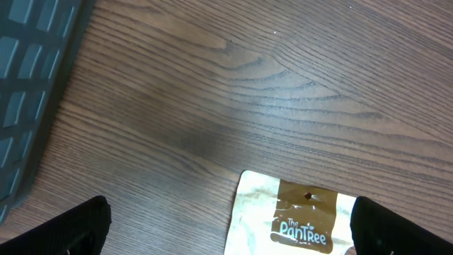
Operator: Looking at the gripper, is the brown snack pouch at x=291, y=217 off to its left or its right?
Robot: right
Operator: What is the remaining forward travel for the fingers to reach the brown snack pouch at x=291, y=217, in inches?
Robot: 4.8
